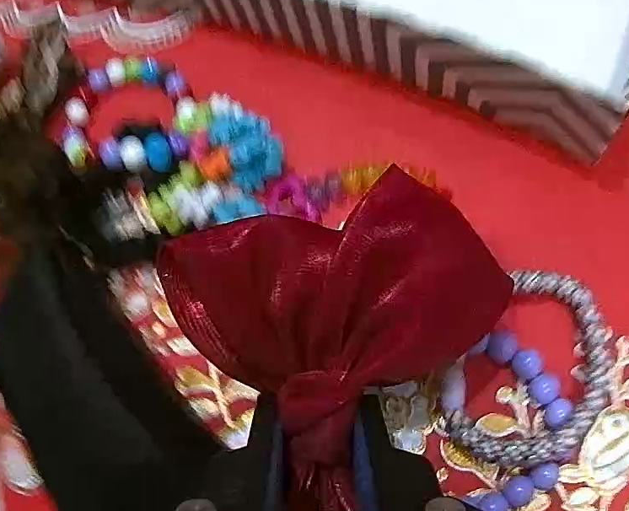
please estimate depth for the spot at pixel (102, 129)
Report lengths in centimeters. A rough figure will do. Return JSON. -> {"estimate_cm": 21}
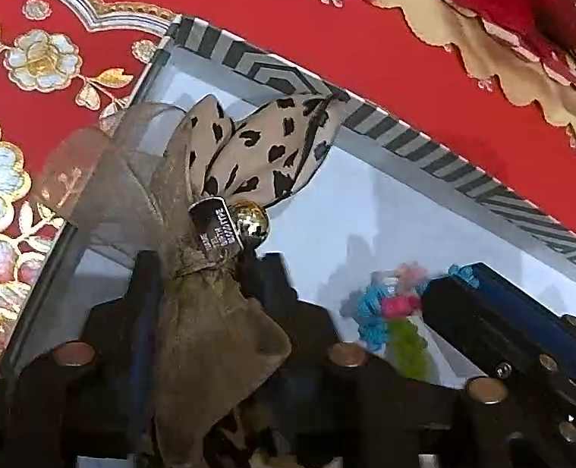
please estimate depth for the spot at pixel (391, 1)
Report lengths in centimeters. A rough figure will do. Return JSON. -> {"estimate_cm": 23}
